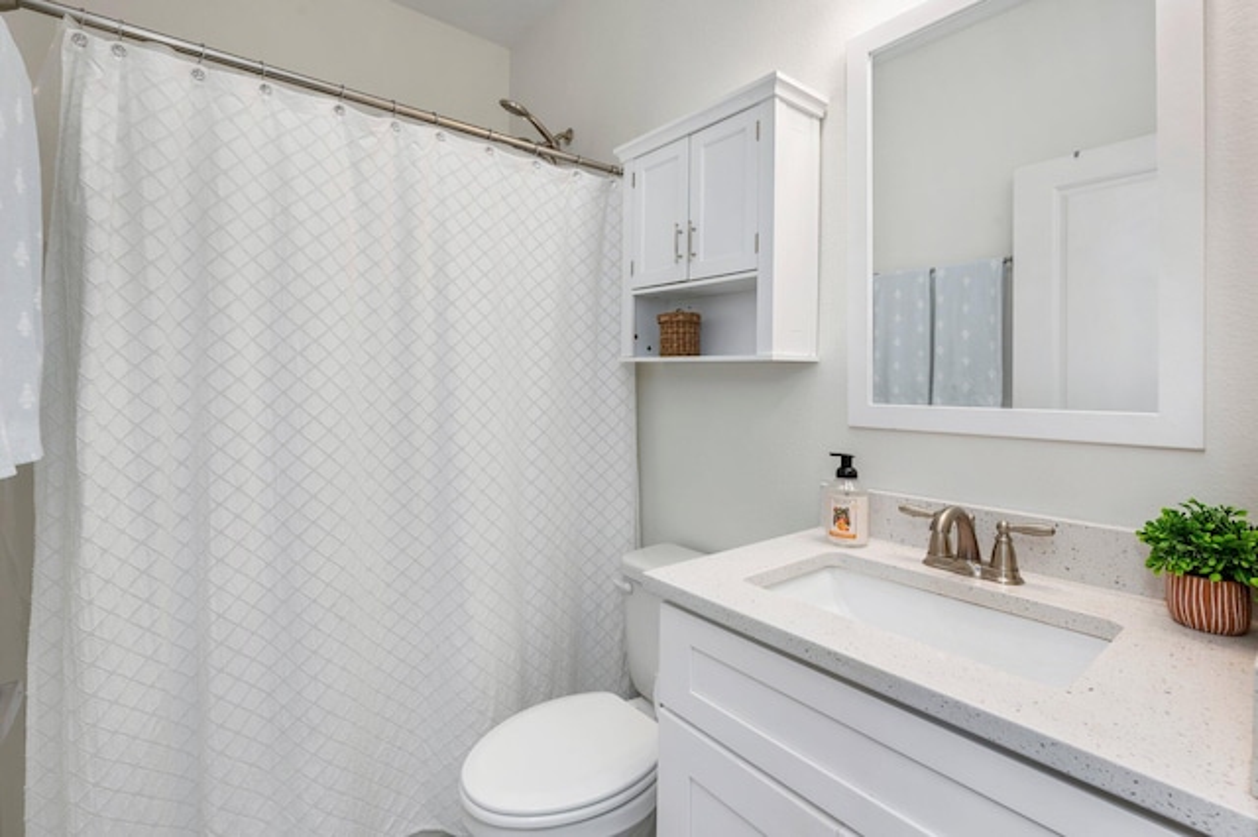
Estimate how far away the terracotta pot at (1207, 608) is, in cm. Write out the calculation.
Opposite edges: (1164, 599), (1252, 612)
Actual size ≈ 11.8 cm
Size in the image = √((1252 - 1164)² + (612 - 599)²) = 89 px
Focal length ≈ 590 px
Depth = focal length · actual size / size in the image = 590 · 11.8 / 89 = 78.2 cm
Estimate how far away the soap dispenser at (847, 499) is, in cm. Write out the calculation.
Opposite edges: (847, 452), (846, 546)
Actual size ≈ 19.4 cm
Size in the image = √((847 - 846)² + (546 - 452)²) = 94 px
Depth = focal length · actual size / size in the image = 590 · 19.4 / 94 = 121.8 cm
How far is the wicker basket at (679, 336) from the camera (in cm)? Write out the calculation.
Opposite edges: (679, 309), (679, 357)
Actual size ≈ 13.3 cm
Size in the image = 357 - 309 = 48 px
Depth = focal length · actual size / size in the image = 590 · 13.3 / 48 = 163.5 cm
